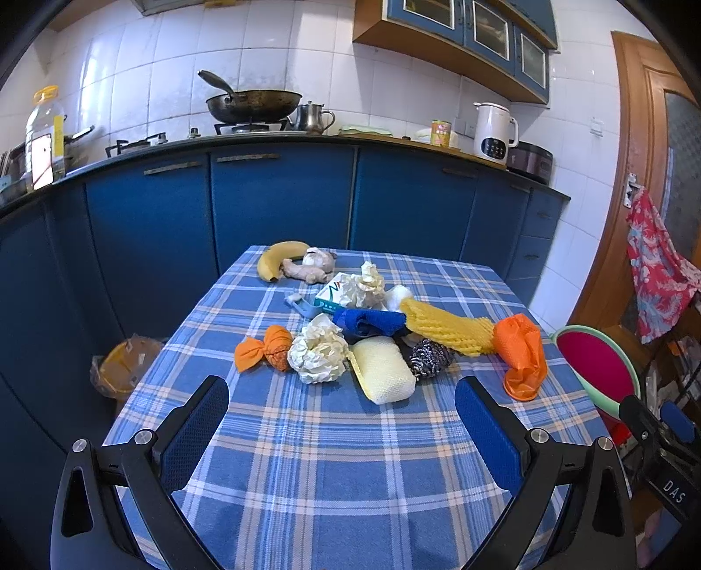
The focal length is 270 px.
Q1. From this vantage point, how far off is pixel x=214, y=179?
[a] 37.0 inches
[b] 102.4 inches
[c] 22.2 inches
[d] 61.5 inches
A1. c

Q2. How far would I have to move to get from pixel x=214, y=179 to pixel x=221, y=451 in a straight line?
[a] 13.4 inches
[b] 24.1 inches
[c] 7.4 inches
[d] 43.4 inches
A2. b

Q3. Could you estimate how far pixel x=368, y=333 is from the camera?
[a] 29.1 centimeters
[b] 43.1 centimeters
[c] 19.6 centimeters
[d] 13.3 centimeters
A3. a

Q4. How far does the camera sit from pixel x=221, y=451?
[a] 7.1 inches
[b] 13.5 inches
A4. a

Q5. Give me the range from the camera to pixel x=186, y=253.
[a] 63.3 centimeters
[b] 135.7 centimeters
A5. a

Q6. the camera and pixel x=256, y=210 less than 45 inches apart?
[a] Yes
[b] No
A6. a

